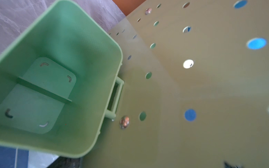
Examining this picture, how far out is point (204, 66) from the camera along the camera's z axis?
0.077 m

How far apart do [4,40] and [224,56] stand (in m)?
0.214

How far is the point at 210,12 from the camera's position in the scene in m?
0.090

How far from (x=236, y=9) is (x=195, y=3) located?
0.038 m

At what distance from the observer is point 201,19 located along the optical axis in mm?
93

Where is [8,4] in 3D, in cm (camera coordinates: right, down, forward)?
(-15.1, -8.9, 14.1)

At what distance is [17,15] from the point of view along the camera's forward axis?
14.6 centimetres

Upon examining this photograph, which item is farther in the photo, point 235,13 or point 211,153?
point 235,13

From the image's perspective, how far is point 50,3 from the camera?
17.6 centimetres

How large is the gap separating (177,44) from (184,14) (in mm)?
33

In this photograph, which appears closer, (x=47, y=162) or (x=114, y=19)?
(x=47, y=162)

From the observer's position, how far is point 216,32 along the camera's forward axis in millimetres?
80

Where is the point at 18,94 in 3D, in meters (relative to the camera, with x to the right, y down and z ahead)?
(-0.127, 0.011, 0.129)

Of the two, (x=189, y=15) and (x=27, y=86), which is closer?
(x=189, y=15)

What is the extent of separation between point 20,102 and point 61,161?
100 millimetres

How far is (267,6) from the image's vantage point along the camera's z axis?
0.066 metres

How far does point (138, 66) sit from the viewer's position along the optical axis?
0.119 metres
